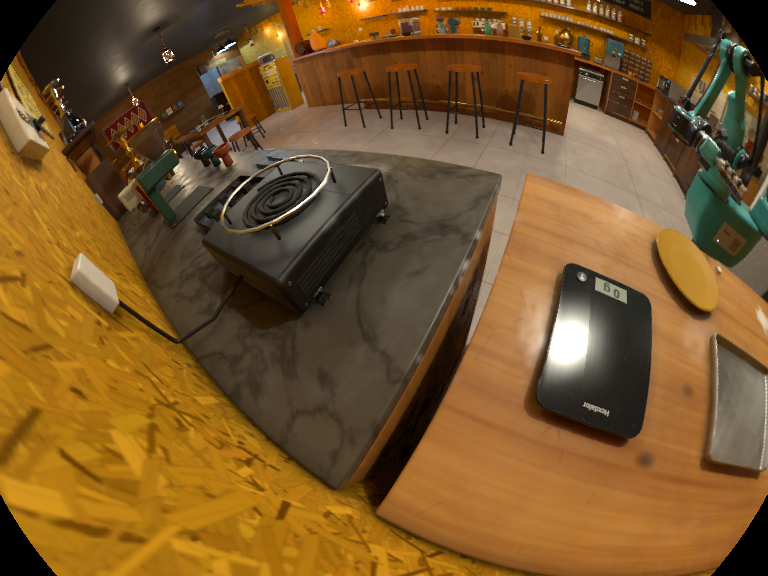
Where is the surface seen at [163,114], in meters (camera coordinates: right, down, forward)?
(-6.366, -5.009, 4.456)

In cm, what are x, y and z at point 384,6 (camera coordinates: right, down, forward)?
(1.1, -601.3, 328.0)

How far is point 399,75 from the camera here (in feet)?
8.785

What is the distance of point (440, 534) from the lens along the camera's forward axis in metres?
0.186

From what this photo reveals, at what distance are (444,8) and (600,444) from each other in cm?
615.9

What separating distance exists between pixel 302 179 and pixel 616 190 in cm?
267.8

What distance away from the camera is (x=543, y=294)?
0.320 m

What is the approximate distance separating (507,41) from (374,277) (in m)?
2.922

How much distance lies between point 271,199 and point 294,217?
8.2 centimetres

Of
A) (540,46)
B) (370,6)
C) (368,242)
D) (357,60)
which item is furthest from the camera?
(370,6)

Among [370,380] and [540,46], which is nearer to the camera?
[370,380]

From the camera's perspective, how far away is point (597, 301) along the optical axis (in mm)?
277

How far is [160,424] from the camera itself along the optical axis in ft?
0.421

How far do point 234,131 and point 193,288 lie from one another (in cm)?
637.6

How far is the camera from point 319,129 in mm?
3186

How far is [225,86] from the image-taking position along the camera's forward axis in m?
3.374

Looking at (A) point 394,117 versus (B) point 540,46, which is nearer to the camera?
(B) point 540,46

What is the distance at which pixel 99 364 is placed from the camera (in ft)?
0.364

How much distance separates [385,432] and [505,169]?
2282 millimetres

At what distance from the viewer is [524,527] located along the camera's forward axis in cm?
16.8

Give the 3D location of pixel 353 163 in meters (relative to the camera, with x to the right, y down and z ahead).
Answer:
(-0.075, -0.308, 0.597)

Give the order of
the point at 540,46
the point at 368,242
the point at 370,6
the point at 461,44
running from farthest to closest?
the point at 370,6, the point at 461,44, the point at 540,46, the point at 368,242

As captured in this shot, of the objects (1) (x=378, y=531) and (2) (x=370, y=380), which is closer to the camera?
(1) (x=378, y=531)
